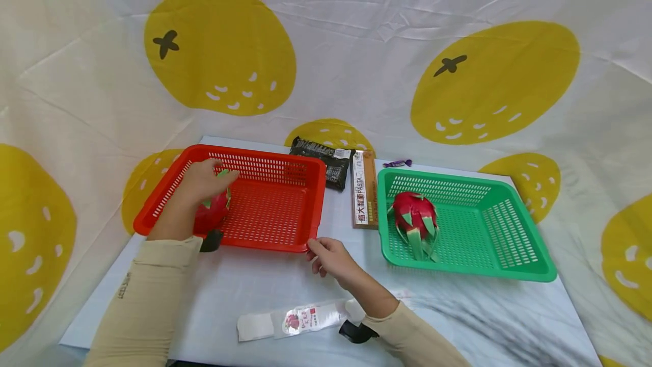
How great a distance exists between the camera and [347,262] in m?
0.395

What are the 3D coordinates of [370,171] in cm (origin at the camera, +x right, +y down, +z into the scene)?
(12.6, -3.5, 68.5)

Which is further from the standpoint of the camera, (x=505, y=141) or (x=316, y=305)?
(x=505, y=141)

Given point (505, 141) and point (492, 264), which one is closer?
point (492, 264)

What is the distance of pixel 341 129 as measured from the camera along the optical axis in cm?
70.6

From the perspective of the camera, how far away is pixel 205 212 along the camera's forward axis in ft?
1.605

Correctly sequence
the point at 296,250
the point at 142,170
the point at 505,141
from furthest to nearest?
the point at 505,141
the point at 142,170
the point at 296,250

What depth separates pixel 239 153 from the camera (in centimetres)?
60.0

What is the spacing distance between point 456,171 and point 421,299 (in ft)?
1.524

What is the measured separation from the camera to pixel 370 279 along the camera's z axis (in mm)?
375

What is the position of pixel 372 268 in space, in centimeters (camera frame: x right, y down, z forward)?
(10.4, 21.8, 53.6)

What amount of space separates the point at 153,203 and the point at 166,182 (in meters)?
0.057

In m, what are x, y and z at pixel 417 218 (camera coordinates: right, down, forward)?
(0.205, 0.091, 0.535)

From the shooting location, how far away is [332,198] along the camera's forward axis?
655mm

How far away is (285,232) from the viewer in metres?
0.572

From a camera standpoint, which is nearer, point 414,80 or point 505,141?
point 414,80

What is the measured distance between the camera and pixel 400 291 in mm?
509

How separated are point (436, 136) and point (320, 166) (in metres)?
0.350

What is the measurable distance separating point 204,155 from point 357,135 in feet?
1.384

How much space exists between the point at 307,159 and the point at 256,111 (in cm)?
23.9

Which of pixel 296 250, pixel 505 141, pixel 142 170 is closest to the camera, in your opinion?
pixel 296 250

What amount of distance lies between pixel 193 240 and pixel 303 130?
48.8cm

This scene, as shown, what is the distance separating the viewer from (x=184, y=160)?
55.0cm
